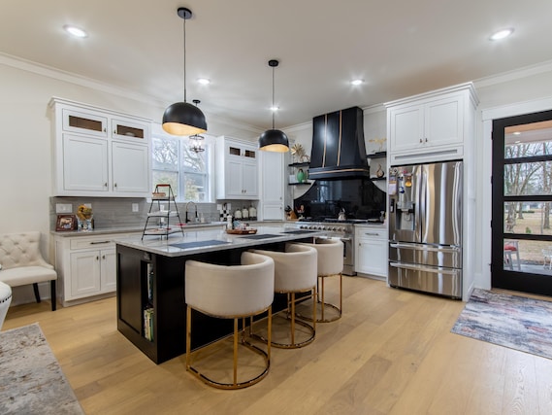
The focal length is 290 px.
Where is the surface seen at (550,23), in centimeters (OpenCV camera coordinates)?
(261, -174, 268)

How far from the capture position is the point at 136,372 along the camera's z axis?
6.68 ft

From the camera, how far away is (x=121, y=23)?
8.94 feet

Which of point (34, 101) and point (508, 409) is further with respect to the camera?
point (34, 101)

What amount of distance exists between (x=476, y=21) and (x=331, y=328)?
3.18 m

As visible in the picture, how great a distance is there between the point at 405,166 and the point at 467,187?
78 centimetres

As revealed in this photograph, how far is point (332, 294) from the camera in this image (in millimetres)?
3747

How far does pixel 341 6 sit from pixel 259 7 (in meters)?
0.71

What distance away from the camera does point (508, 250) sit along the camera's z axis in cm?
381

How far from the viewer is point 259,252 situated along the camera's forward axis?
245 cm

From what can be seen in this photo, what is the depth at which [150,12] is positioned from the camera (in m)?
2.56

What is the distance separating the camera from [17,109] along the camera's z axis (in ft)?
11.3

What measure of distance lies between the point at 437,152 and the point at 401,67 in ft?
3.81

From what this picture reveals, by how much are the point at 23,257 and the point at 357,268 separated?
446 cm

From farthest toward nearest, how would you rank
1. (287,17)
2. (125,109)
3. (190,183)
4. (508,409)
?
(190,183) > (125,109) > (287,17) > (508,409)

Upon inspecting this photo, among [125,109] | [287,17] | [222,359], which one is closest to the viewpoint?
[222,359]

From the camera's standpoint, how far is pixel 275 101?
4707 millimetres

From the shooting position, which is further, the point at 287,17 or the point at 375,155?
the point at 375,155

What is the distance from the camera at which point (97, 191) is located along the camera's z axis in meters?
3.74

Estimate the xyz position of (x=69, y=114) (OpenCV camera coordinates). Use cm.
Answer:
(-250, -113, 350)

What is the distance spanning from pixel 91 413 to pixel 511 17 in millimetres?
4435

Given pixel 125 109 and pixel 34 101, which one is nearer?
pixel 34 101

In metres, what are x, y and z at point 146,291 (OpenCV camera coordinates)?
(-1.03, 0.67, 2.31)
